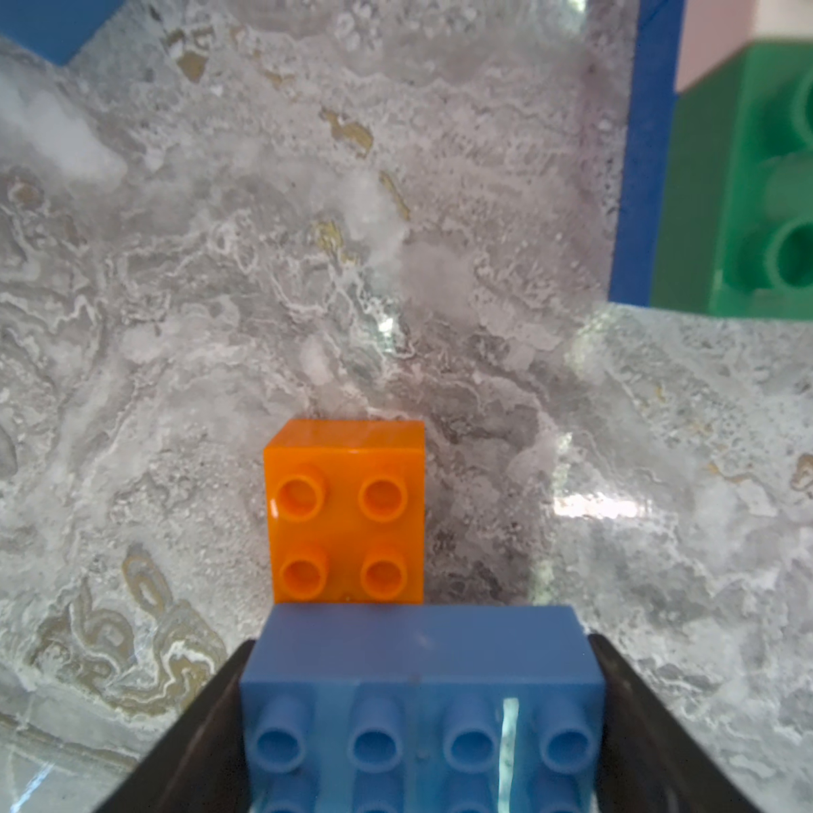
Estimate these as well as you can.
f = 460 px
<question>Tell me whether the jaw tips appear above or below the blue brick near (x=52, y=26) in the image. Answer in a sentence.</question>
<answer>In the image, the jaw tips are below the blue brick near (x=52, y=26).</answer>
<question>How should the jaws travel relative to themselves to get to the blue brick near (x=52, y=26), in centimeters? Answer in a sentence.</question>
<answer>Measured from the fingertips in the gripper frame, the blue brick near (x=52, y=26) lies 6.8 cm to the left, 10.8 cm up and 4.1 cm forward.</answer>
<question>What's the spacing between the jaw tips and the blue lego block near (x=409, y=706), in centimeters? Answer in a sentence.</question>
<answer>Measured from the fingertips, the blue lego block near (x=409, y=706) is 1.8 cm away.</answer>
